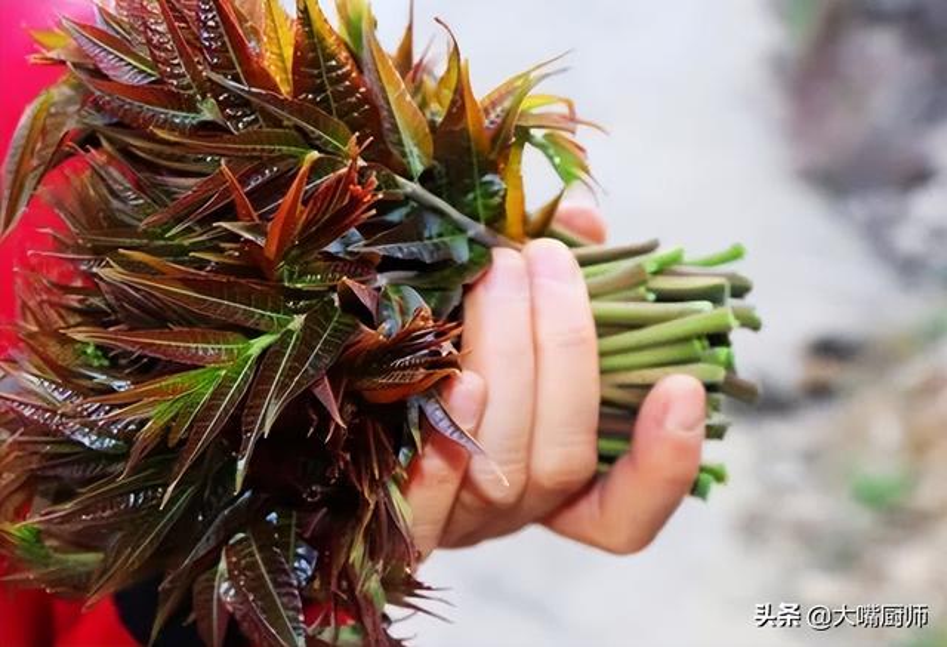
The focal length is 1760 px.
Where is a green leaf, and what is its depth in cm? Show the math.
Pixel: (212, 298)
Edge pixels: (98, 271), (290, 316)
Size in pixels = √((290 − 98)² + (316 − 271)²) = 197 px
Physical size ≈ 4.6 cm
Depth = focal length × physical size / size in pixels = 1760 × 4.6 / 197 = 41.1 cm
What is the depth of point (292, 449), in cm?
44.3
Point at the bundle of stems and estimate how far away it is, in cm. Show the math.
Pixel: (663, 333)
Edge pixels: (651, 242), (693, 493)
Size in pixels = √((693 − 651)² + (493 − 242)²) = 254 px
Physical size ≈ 7.3 cm
Depth = focal length × physical size / size in pixels = 1760 × 7.3 / 254 = 50.6 cm
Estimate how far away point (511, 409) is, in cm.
46.3
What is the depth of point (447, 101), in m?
0.48
